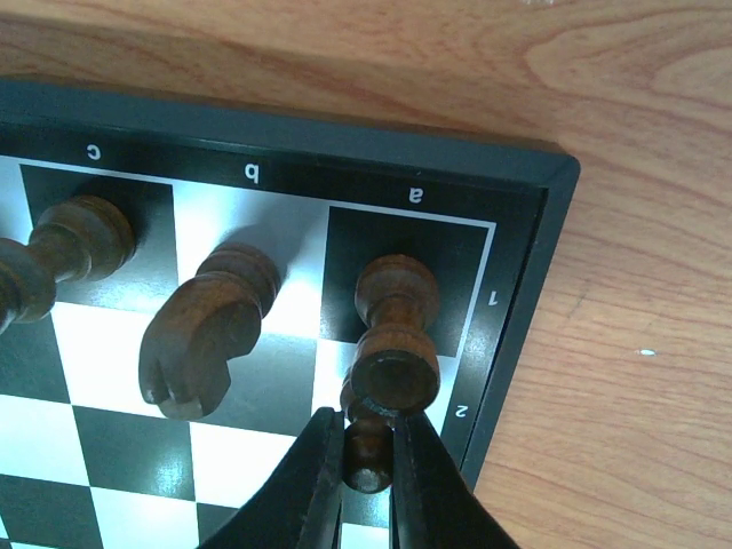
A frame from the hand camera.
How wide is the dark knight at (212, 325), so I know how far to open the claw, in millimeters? It measures about 16 mm.
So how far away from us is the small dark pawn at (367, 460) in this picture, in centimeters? Depth: 8.2 cm.
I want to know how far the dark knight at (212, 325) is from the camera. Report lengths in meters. Somewhere near 0.069 m.
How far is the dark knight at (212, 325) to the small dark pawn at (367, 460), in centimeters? It comes to 3.8 cm.
